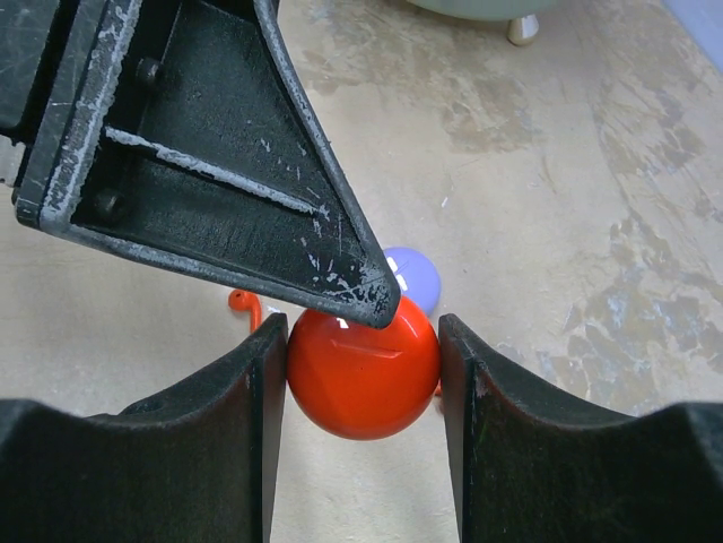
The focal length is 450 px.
Operator: Is it the case that the point at (270, 261) is closer to the camera than the point at (478, 75)?
Options: Yes | No
Robot: Yes
Operator: Is it the case that the point at (307, 227) is closer to the camera than the point at (425, 526)?
Options: Yes | No
Robot: Yes
Operator: Is it the case that the point at (589, 119) is closer to the camera than the point at (81, 255)?
Options: No | Yes
Robot: No
Operator: Estimate how far from the lens the point at (327, 301) is.
Options: 8.0 inches | 4.5 inches
Robot: 4.5 inches
Operator: Taking depth into account, what's the distance between the point at (327, 301) and the point at (81, 255)?
Options: 4.3 inches | 2.1 inches | 8.7 inches
Robot: 8.7 inches
